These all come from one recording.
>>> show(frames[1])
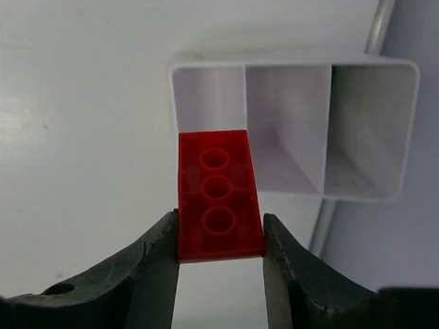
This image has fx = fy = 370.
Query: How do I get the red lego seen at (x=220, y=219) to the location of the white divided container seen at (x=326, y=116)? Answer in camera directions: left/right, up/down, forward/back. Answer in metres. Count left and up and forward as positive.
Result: [-0.066, 0.056, 0.098]
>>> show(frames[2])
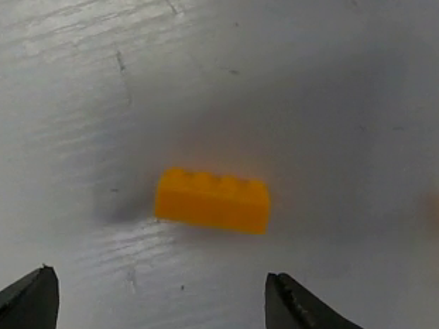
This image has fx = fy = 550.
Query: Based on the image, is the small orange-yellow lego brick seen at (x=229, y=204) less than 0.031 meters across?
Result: yes
